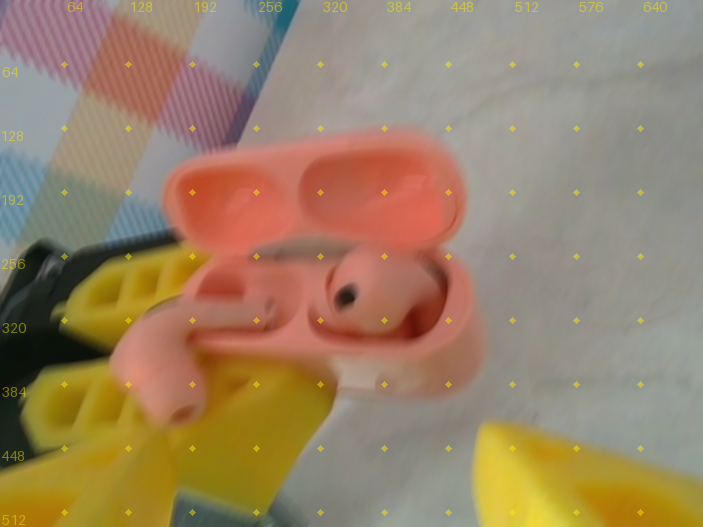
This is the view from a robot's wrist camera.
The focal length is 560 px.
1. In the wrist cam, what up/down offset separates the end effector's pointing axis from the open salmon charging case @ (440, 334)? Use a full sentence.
The up/down move of the end effector in its own frame that lines it up with the open salmon charging case @ (440, 334) is 20 millimetres up.
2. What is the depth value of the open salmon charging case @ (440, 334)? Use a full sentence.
The image puts the open salmon charging case @ (440, 334) at a depth of 89 millimetres.
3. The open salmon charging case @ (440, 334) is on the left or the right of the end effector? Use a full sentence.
Compared with the jaws, the open salmon charging case @ (440, 334) is off to the right.
